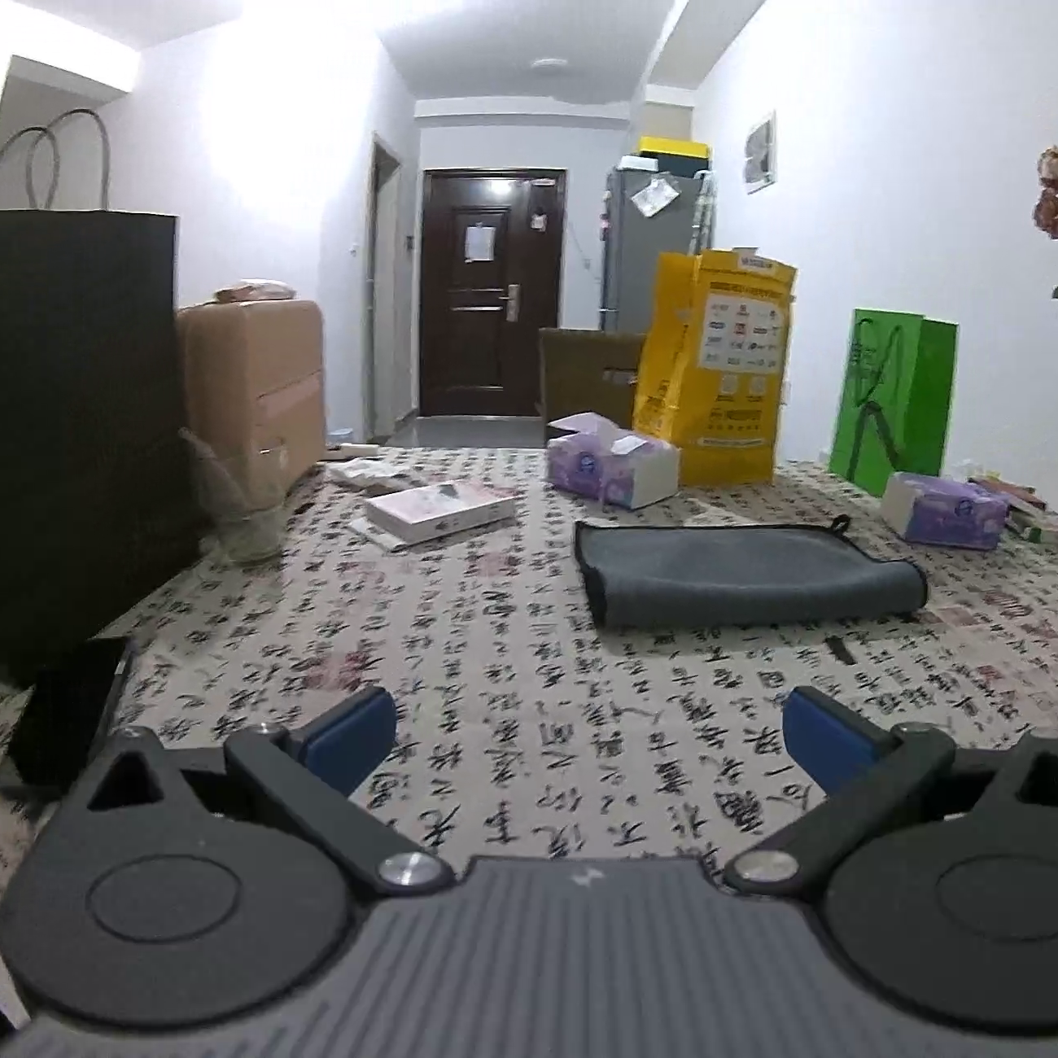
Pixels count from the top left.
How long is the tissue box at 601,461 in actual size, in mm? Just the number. 159
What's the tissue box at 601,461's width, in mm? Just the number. 88
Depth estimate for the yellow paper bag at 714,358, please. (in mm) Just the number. 697
